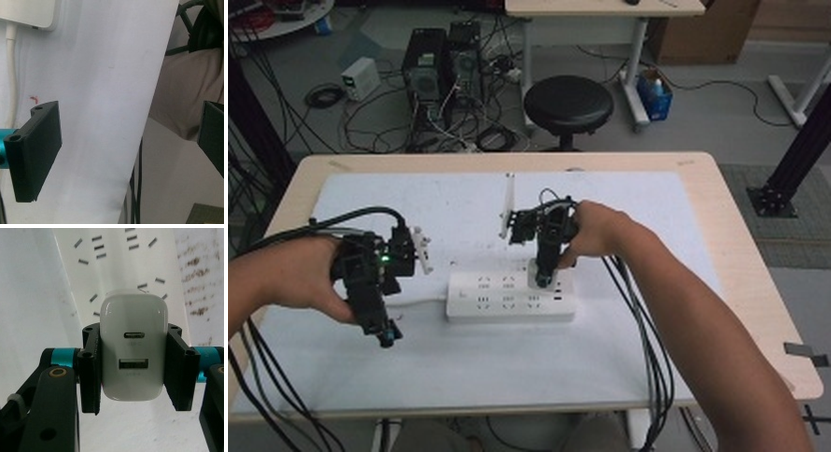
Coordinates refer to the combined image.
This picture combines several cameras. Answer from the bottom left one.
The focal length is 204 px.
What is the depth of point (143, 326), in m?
0.093
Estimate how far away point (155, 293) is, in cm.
16.0
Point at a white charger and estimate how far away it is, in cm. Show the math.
Pixel: (134, 354)
Endpoints: (134, 292), (134, 401)
Apparent size = 401 - 292 = 109 px
Actual size ~ 5.5 cm
Depth = focal length * actual size / apparent size = 204 * 5.5 / 109 = 10.3 cm
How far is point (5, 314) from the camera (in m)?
0.197
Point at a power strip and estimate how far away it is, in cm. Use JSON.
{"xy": [118, 260], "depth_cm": 15.3}
